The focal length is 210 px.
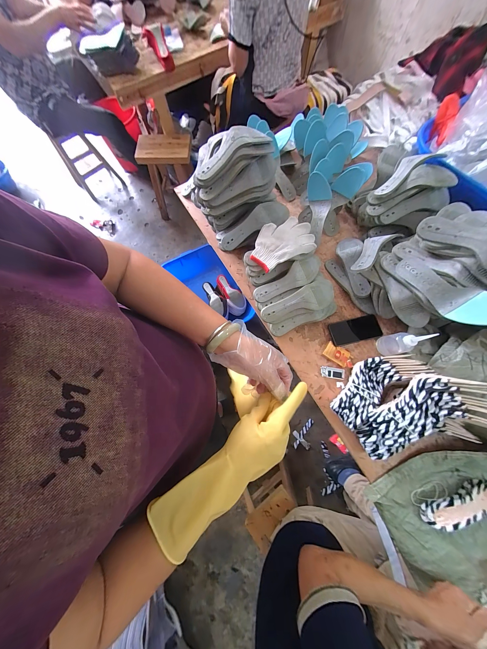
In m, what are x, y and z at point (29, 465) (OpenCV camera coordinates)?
(-0.127, 0.084, 0.125)

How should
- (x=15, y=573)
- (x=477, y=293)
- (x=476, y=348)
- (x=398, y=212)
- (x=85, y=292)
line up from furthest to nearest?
(x=398, y=212)
(x=476, y=348)
(x=477, y=293)
(x=85, y=292)
(x=15, y=573)

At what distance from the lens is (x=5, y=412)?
12.2 cm

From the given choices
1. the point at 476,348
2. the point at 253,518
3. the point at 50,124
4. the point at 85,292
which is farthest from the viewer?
the point at 50,124

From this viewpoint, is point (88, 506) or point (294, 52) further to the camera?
point (294, 52)

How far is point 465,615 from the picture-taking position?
0.43 meters

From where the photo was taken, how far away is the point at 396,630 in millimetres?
514

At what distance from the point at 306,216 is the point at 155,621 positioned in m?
1.77

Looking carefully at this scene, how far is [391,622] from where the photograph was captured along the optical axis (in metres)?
0.52

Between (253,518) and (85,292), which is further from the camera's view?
(253,518)

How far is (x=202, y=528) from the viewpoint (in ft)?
0.93

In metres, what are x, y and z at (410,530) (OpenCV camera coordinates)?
(0.438, 0.541, 0.550)

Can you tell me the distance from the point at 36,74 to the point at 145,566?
6.982ft

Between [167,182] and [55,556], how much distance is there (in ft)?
6.43

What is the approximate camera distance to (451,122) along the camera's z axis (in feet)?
2.18

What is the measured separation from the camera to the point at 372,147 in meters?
0.87

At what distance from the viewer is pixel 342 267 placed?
739 millimetres

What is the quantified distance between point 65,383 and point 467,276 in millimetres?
757

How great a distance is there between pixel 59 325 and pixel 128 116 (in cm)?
215.7

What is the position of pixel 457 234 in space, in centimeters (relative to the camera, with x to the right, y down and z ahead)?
(49.9, -21.0, 48.9)

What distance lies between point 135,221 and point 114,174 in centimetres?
47.6

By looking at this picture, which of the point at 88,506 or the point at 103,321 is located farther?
the point at 103,321

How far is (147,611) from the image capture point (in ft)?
2.85
